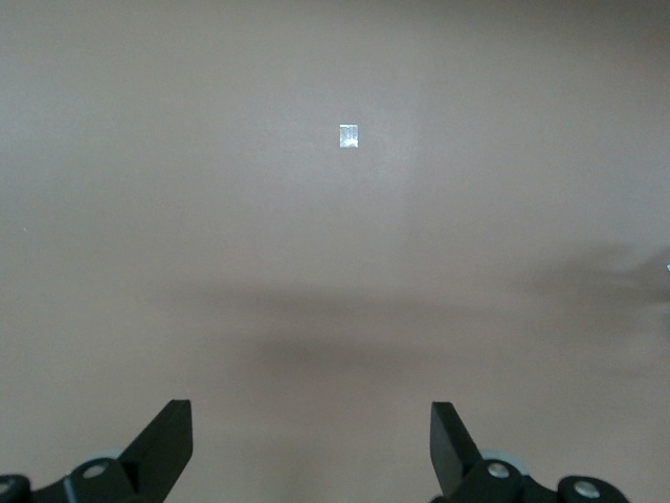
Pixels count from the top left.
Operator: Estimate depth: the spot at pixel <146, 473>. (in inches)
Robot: Roughly 4.6 inches.
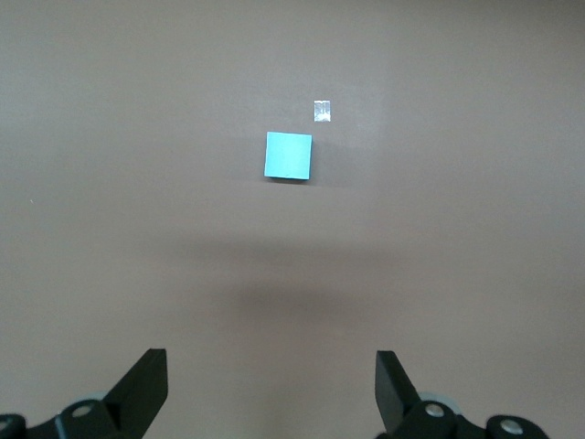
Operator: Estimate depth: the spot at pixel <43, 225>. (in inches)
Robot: Roughly 22.3 inches.
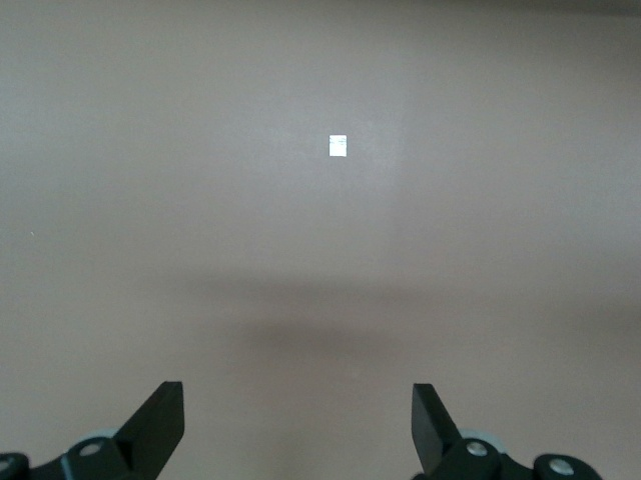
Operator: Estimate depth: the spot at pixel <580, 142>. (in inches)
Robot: Roughly 22.2 inches.
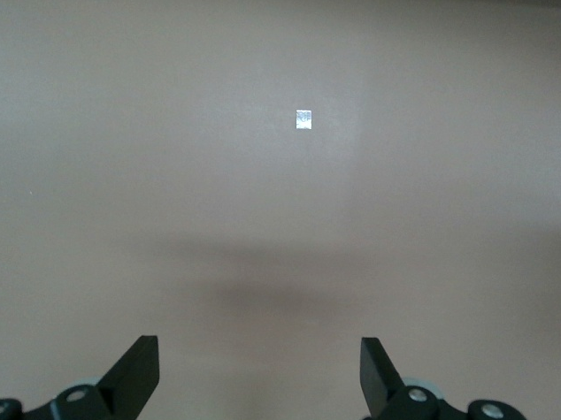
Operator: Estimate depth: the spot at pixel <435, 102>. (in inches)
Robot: Roughly 22.0 inches.
